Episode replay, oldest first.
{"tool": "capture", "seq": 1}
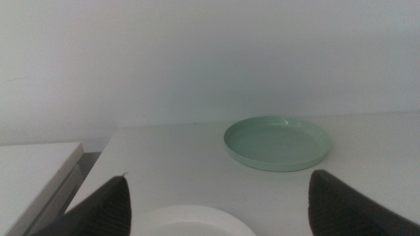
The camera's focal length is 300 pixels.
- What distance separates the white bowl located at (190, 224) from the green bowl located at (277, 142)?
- 25.3 cm.
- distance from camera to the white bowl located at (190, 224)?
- 36.3 cm.
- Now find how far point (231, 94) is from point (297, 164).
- 23.5 cm.
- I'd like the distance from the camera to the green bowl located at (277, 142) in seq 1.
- 55.1 cm.
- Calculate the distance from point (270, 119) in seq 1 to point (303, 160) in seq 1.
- 14.7 cm.
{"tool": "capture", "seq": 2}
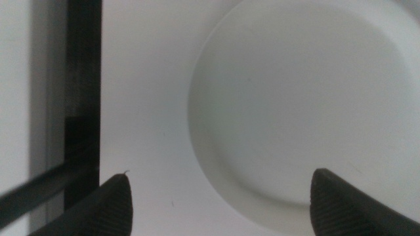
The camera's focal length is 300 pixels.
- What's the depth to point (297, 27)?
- 21.6 cm.
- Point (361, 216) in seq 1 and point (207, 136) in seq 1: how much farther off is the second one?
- 51.0 cm.
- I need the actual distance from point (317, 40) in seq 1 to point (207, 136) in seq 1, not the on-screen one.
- 28.9 cm.
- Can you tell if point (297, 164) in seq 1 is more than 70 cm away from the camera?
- No.
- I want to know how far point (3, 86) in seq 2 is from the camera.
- 22.9 cm.
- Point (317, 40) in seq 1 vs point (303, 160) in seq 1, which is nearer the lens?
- Point (303, 160) in seq 1.
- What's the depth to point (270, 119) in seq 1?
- 61.9 cm.
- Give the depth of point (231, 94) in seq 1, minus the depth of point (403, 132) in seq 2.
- 41.0 cm.
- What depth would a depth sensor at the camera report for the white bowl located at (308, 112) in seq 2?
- 22.4 cm.
